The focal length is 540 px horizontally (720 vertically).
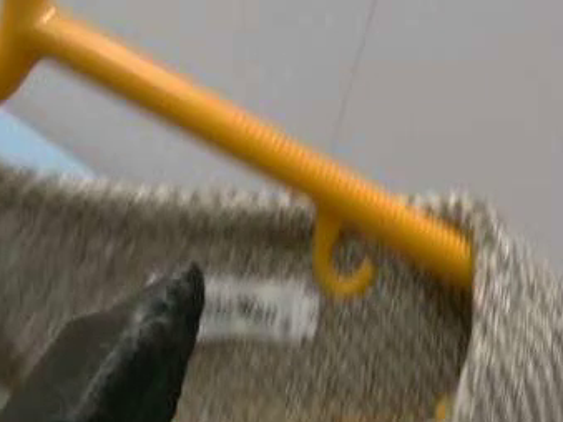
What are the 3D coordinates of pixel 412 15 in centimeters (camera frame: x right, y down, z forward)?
(13.5, -14.8, 55.3)

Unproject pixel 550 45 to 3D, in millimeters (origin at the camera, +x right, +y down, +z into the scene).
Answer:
(257, -119, 497)

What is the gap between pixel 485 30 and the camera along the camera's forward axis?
0.52 metres

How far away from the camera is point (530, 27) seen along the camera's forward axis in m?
0.50

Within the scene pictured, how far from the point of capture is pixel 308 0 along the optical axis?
605 millimetres

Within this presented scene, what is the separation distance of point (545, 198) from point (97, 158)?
58.1cm

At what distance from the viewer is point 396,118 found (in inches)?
22.83

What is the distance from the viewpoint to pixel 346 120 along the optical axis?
0.61m

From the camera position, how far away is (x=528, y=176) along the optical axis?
20.54 inches

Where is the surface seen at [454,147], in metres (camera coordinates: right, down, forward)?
(0.182, -0.051, 0.555)

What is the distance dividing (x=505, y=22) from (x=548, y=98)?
70 mm

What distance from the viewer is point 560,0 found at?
1.603ft

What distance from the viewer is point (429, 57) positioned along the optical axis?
55.3 cm

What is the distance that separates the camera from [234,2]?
650 mm

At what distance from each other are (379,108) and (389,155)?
0.128ft
